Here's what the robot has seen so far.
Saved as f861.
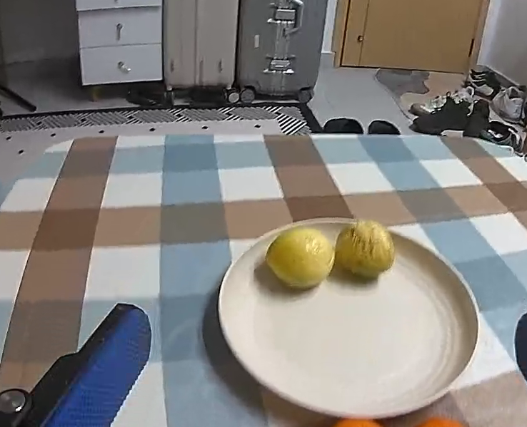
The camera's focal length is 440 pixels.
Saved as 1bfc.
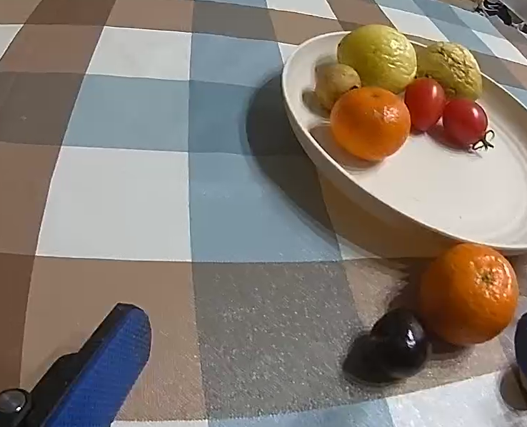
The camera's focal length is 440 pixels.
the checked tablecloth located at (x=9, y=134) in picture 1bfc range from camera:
0.20 m
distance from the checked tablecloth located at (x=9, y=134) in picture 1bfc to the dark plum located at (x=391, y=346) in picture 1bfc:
0.21 m
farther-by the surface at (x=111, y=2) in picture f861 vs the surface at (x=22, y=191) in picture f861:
1.02 m
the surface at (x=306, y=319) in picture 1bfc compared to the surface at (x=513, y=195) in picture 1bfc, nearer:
the surface at (x=306, y=319) in picture 1bfc
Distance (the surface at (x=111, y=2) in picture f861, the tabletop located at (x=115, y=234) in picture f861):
1.42 m
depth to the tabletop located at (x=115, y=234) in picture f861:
0.42 m
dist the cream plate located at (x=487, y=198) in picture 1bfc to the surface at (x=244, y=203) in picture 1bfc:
0.14 m
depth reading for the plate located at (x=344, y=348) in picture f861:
0.32 m
